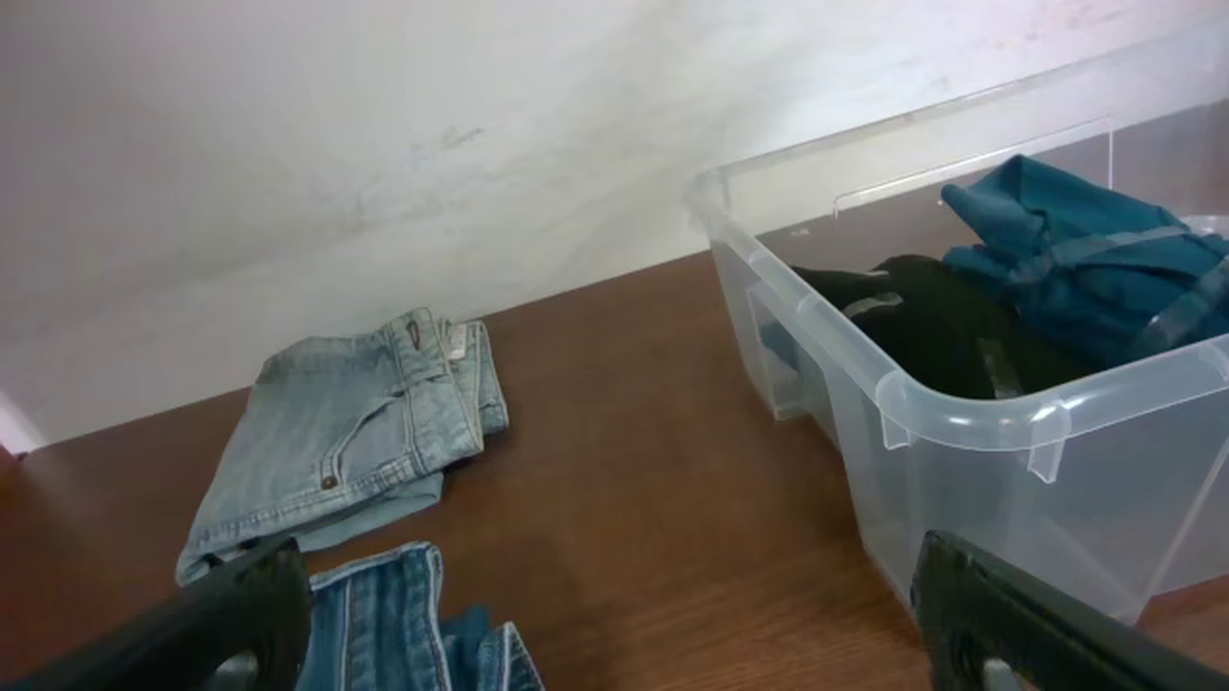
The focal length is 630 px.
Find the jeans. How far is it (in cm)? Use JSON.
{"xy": [377, 405], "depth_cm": 47.0}
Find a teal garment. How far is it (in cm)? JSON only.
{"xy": [1110, 279], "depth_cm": 29.0}
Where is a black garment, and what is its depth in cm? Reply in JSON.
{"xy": [953, 336], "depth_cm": 29.3}
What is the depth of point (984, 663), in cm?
8.2
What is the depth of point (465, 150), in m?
0.564
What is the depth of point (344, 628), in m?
0.246
